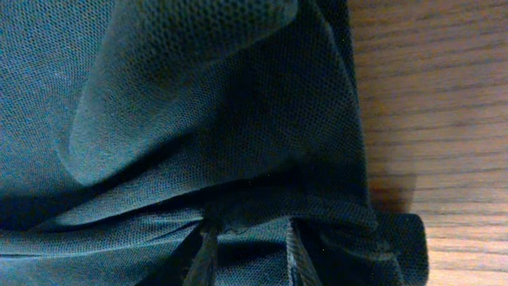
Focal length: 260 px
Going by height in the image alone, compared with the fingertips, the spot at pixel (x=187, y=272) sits lower.
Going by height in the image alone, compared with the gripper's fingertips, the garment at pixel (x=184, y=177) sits higher.
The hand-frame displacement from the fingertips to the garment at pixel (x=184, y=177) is 0.022 meters left, 0.024 meters up and 0.002 meters forward.
